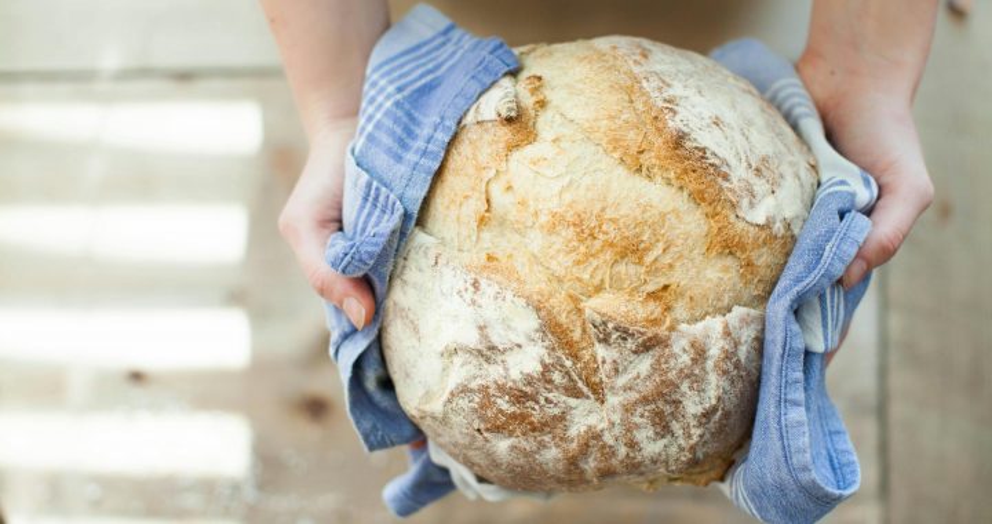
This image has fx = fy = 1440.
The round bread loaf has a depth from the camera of 28.3 inches.
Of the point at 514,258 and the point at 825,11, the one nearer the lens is the point at 514,258.
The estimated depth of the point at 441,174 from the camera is 29.6 inches.
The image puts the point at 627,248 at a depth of 28.3 inches.
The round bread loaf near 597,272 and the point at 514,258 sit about 1.7 inches from each other.
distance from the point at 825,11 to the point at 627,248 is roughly 9.3 inches
